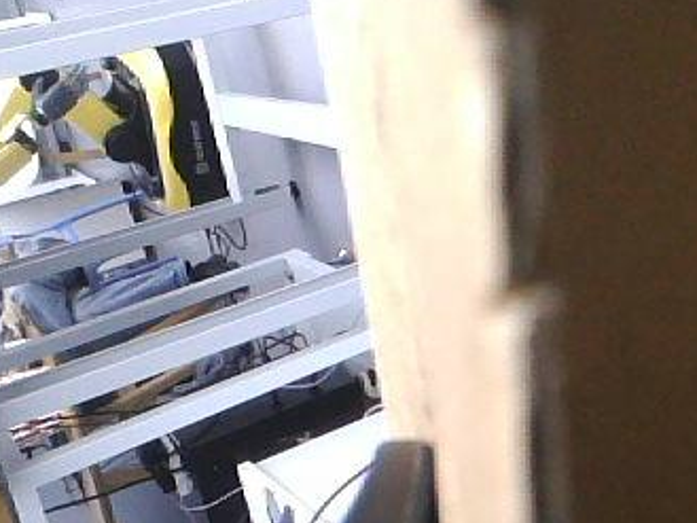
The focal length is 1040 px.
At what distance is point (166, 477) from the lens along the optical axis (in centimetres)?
221.2

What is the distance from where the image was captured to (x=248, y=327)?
2.025 meters

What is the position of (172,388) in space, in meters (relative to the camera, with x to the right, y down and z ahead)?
(-0.382, 0.278, 2.355)

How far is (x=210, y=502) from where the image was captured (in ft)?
7.202

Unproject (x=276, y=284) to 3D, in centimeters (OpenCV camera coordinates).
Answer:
(-19.3, 6.3, 286.3)

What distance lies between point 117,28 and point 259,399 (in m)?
0.811

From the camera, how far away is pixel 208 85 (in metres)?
3.014

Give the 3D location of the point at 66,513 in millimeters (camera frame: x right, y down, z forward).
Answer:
(-560, 505, 2191)

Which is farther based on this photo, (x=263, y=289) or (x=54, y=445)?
(x=263, y=289)

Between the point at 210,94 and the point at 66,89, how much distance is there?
52.5 cm

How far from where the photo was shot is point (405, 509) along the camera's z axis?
9.8 cm

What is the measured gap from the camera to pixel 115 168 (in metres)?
3.817

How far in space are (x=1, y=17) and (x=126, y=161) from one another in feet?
7.811

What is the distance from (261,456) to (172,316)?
2.387 feet

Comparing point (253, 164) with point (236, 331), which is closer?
point (236, 331)

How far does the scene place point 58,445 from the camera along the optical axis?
2018 millimetres

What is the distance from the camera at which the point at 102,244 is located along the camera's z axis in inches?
122.04

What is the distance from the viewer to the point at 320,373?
7.576 feet

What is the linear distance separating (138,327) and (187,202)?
74.7 cm

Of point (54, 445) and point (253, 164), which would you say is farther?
point (253, 164)

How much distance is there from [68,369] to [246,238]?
151.4cm
